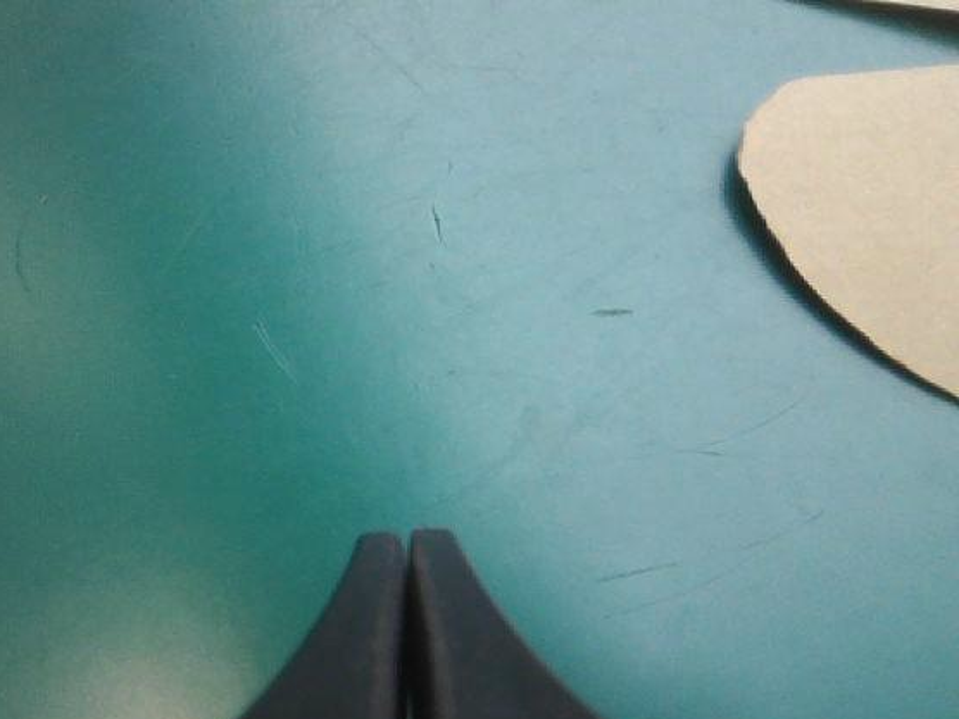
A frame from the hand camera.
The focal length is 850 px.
required vertical end effector shift to the box located at (875, 206), wrist frame = Up 3.7 centimeters
tool tip to the box located at (875, 206) along axis = 10.0 centimeters
the box located at (875, 206) left or right of hand = Right
